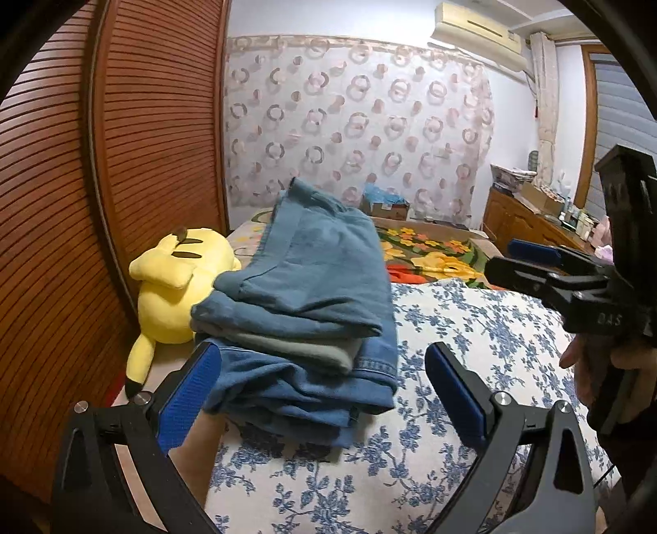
Report the depth value at the spot at (299, 229).
[a] 0.29 metres
[b] 0.47 metres
[c] 0.78 metres
[d] 0.17 metres
a
Determine whether the spot at (238, 178) is located at a distance greater than 3 metres from the camera.
[a] Yes
[b] No
b
which is nearer, the spot at (463, 359) or the spot at (266, 90)
[a] the spot at (463, 359)
[b] the spot at (266, 90)
a
Looking at this photo, is the spot at (221, 153) or the spot at (466, 182) farther from where the picture was taken?
[a] the spot at (466, 182)
[b] the spot at (221, 153)
a
Depth to the spot at (322, 340), please.
[a] 0.27 metres
[b] 0.18 metres
b
